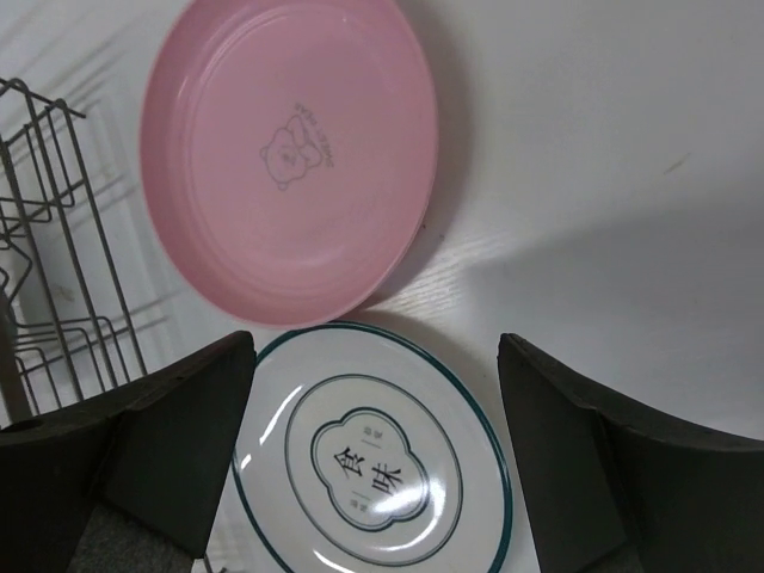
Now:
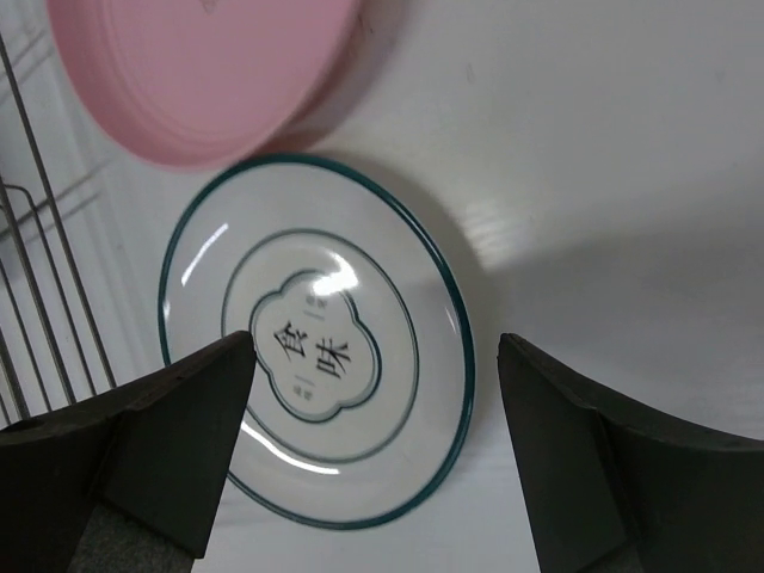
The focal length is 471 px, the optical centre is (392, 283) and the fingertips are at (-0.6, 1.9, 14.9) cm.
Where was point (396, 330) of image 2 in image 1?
[444, 463]
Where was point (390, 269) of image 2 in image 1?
[440, 415]
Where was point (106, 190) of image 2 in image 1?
[175, 315]
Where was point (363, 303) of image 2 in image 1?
[415, 439]
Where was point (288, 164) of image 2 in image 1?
[352, 330]
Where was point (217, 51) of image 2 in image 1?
[289, 222]
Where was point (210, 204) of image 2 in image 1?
[278, 352]
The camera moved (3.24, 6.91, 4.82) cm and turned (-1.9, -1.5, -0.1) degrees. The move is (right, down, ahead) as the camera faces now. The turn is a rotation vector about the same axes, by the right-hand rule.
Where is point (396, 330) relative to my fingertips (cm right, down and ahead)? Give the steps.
Same point in image 1: (444, 463)
Lens distortion: small
With the camera's turn undone = (444, 463) rotated by (1.9, 1.5, 0.1) degrees = (456, 446)
Disparity in y = 446 - 330 = 116 px
Pixels from centre = 446 - 283 = 163 px
Depth = (focal length * move down - pixels from centre * move ahead) / disparity = (471 * 6.91 - 163 * 4.82) / 116 = (3254.61 - 785.66) / 116 = 2468.95 / 116 = 21.3 cm
Right of the camera = (x - centre x) * depth / focal length = (396 - 392) * 21.3 / 471 = 0.2 cm
Down from the camera = (y - centre y) * depth / focal length = (330 - 283) * 21.3 / 471 = 2.1 cm
From the fingertips = (right, down, depth) - fingertips = (0.2, 2.1, 21.3) - (-0.6, 1.9, 14.9) = (0.8, 0.2, 6.4) cm
Would closing now pinch that exact spot? no
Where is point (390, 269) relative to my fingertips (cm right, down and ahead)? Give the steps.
Same point in image 1: (440, 415)
Lens distortion: small
With the camera's turn undone = (440, 415) rotated by (1.9, 1.5, 0.1) degrees = (452, 399)
Disparity in y = 399 - 269 = 130 px
Pixels from centre = 399 - 283 = 116 px
Depth = (focal length * move down - pixels from centre * move ahead) / disparity = (471 * 6.91 - 116 * 4.82) / 130 = (3254.61 - 559.12) / 130 = 2695.49 / 130 = 20.7 cm
Right of the camera = (x - centre x) * depth / focal length = (390 - 392) * 20.7 / 471 = -0.1 cm
Down from the camera = (y - centre y) * depth / focal length = (269 - 283) * 20.7 / 471 = -0.6 cm
From the fingertips = (right, down, depth) - fingertips = (-0.1, -0.6, 20.7) - (-0.6, 1.9, 14.9) = (0.5, -2.5, 5.8) cm
Would closing now pinch that exact spot? no
